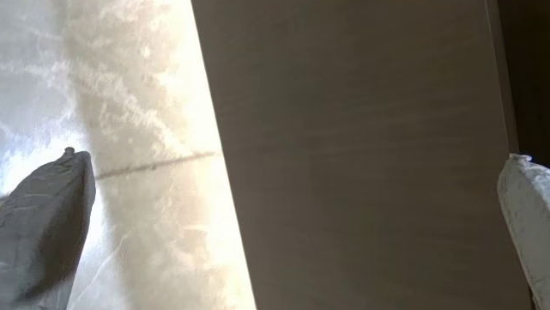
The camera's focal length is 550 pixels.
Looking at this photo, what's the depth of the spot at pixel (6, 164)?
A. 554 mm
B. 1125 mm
A
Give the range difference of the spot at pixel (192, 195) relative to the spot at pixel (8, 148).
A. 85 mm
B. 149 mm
A
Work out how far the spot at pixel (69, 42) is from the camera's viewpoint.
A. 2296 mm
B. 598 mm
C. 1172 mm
B
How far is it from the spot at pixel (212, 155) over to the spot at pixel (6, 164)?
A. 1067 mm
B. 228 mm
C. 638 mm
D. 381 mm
B
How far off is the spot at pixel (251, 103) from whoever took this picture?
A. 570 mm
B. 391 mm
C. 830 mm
B
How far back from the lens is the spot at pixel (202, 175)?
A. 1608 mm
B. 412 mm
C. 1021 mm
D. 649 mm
D
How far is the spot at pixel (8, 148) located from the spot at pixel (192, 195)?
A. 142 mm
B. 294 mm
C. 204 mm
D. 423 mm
C
